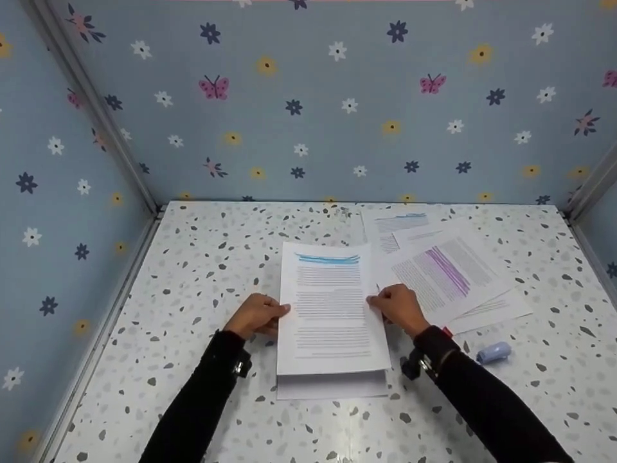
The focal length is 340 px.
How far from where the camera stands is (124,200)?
90.8 cm

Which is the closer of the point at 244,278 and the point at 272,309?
the point at 272,309

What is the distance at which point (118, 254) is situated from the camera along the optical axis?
0.882 metres

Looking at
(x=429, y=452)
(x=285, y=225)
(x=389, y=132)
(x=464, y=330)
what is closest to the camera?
(x=429, y=452)

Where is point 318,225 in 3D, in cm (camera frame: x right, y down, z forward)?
(2.7, -1.5, 91.2)

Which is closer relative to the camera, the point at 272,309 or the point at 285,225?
the point at 272,309

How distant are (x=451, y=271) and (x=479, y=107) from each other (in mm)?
377

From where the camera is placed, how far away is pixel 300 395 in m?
0.636

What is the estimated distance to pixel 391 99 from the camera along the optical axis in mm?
737

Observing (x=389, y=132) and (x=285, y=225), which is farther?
(x=285, y=225)

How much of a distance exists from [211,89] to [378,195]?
0.498m

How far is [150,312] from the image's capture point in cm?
77.2

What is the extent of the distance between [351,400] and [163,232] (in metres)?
0.641

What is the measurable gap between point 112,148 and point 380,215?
2.276ft

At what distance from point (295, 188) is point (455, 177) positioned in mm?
429

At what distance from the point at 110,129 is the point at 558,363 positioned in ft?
3.600

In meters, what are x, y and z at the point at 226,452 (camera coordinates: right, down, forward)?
(-0.140, 0.381, 0.584)

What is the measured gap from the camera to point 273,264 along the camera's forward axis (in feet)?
2.743

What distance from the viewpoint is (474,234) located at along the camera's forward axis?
2.837 feet

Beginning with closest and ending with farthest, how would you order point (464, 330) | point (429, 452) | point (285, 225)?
point (429, 452)
point (464, 330)
point (285, 225)

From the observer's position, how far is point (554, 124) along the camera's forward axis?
0.751 m

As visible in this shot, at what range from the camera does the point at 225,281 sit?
0.814 meters

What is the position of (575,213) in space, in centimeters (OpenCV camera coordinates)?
(74.3, -5.1, 91.0)
